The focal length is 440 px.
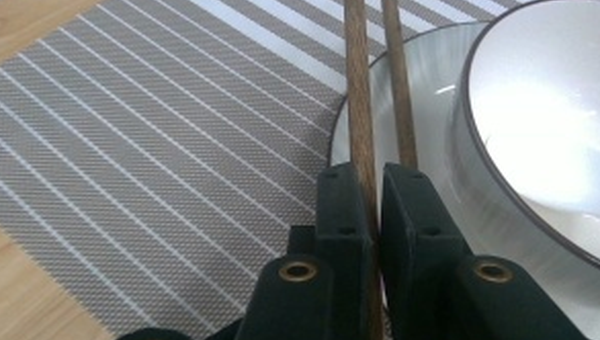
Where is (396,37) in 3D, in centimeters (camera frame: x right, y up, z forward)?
(4.3, 5.9, 19.8)

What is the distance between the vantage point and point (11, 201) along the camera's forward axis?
0.650 feet

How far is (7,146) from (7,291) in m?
0.072

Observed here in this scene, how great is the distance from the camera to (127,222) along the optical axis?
193mm

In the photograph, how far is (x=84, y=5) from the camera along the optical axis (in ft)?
0.869

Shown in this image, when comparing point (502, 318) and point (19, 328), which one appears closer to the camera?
point (502, 318)

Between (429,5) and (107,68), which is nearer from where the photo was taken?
(107,68)

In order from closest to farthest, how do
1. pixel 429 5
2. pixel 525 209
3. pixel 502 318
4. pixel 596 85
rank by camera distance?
pixel 502 318, pixel 525 209, pixel 596 85, pixel 429 5

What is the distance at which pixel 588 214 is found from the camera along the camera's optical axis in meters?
0.150

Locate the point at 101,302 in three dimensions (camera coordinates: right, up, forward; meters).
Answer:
(-0.077, -0.052, 0.175)

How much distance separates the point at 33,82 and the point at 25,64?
0.015 metres

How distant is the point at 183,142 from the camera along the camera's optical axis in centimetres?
21.4

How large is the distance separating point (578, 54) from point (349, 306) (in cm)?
14.7

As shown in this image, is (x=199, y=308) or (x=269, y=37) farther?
(x=269, y=37)

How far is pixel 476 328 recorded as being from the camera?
61 mm

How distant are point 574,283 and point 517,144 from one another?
7.1cm

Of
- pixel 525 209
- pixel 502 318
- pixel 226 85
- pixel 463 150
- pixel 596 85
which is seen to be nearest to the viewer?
pixel 502 318

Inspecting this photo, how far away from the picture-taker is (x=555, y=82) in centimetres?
17.0

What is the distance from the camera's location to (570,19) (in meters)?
0.160

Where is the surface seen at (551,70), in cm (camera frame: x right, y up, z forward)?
(9.8, 3.9, 16.8)

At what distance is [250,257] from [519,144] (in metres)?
0.119

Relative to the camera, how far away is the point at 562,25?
0.527 ft

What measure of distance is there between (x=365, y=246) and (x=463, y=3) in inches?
9.52
